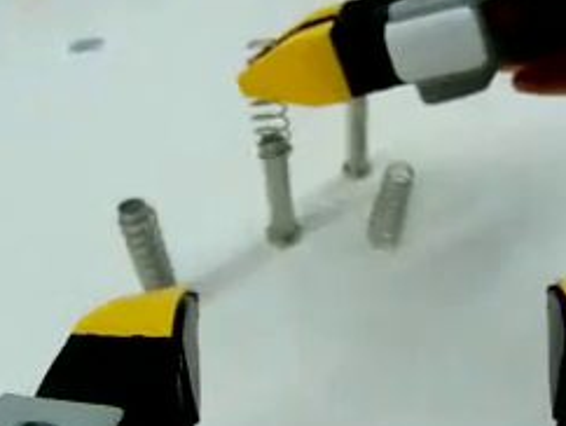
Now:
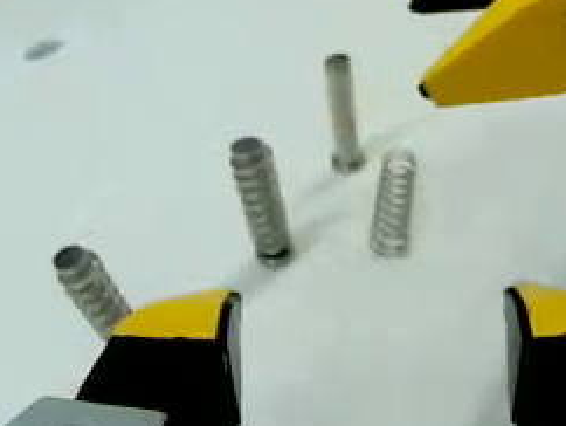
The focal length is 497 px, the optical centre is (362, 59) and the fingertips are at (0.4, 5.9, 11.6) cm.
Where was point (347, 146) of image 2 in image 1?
[357, 156]
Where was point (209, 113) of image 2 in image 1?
[234, 118]
